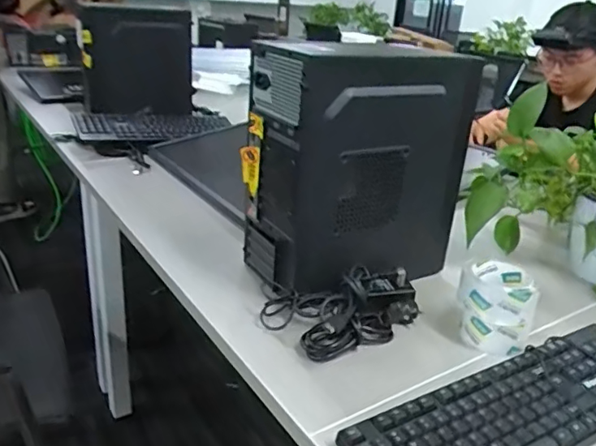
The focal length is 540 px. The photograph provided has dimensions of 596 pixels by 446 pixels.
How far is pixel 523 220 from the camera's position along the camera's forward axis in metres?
1.131

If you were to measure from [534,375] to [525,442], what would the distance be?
0.113 meters

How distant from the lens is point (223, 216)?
4.225ft

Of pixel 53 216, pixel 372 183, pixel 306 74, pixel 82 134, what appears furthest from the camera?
pixel 53 216

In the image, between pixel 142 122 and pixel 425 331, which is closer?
pixel 425 331

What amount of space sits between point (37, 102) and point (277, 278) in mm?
1333

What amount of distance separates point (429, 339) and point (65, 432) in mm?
1129

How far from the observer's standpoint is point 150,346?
167.6 cm

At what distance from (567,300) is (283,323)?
19.56 inches

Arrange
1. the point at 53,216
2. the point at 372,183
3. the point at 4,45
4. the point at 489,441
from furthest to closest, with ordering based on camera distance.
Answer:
the point at 53,216 > the point at 4,45 > the point at 372,183 > the point at 489,441

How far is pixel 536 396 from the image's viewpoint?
1.963 ft

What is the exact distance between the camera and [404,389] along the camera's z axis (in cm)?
64.0

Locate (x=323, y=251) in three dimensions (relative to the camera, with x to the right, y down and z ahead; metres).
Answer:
(0.036, 0.041, 0.758)

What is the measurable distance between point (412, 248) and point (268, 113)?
304 millimetres

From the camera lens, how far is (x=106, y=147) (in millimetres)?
1301

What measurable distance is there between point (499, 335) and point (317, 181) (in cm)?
31.2

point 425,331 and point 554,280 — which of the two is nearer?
point 425,331

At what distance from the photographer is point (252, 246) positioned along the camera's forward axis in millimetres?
863

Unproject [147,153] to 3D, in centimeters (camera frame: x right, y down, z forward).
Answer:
(-38.8, -17.9, 138.0)

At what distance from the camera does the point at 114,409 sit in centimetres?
148.1

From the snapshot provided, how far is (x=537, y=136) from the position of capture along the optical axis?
0.834m

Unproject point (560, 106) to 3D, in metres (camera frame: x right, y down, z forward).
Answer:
(0.863, -0.383, 1.761)

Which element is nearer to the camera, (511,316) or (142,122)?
(511,316)
